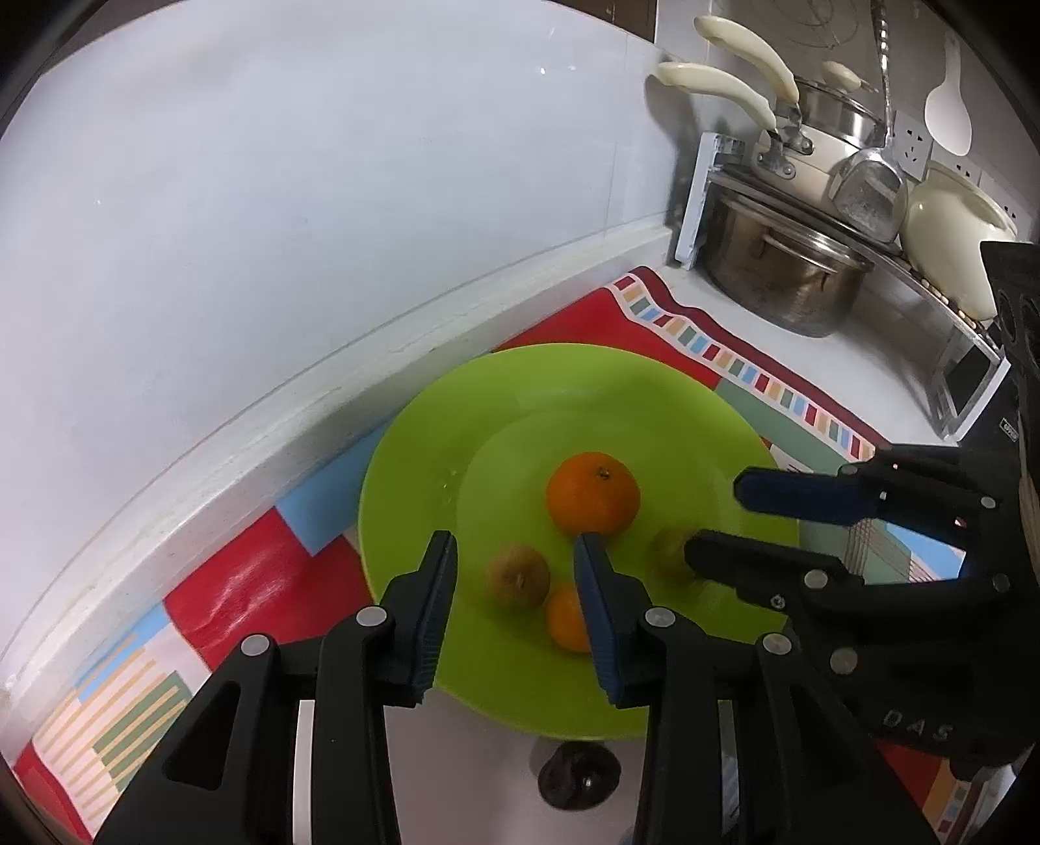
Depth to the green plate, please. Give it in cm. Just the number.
20.2
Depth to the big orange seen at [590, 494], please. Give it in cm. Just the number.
16.1
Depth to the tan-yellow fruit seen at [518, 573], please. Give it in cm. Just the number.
14.6
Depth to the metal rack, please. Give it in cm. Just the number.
29.5
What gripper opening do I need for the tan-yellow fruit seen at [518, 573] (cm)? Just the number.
2.5
